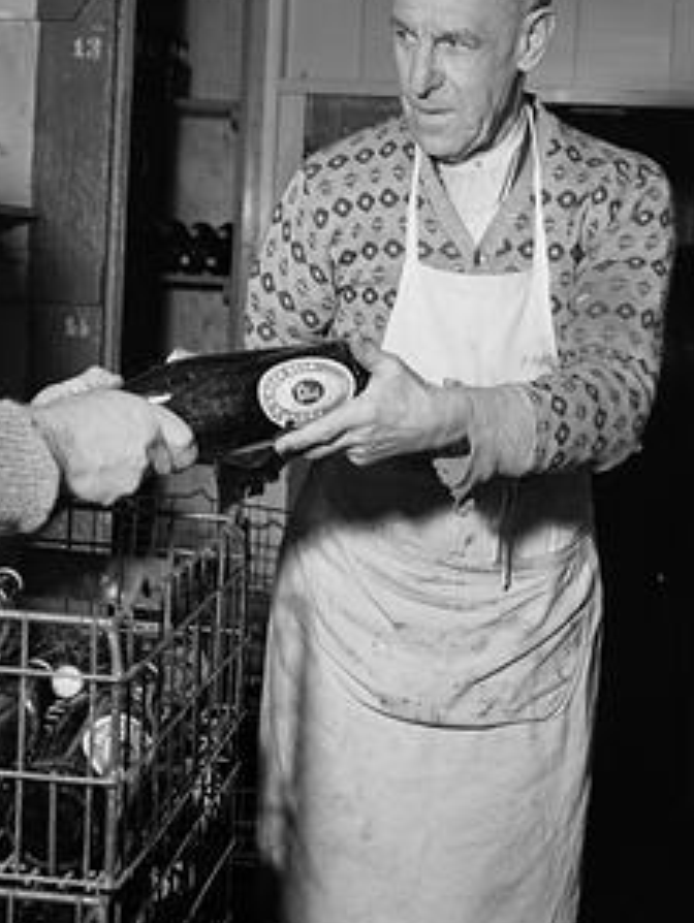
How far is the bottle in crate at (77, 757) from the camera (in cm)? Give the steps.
Edges: (105, 683), (60, 876)
Physical span ≈ 15.1 cm
Span in pixels = √((105 - 60)² + (876 - 683)²) = 198 px
Focal length ≈ 1870 px
Depth = focal length · physical span / span in pixels = 1870 · 15.1 / 198 = 142.6 cm
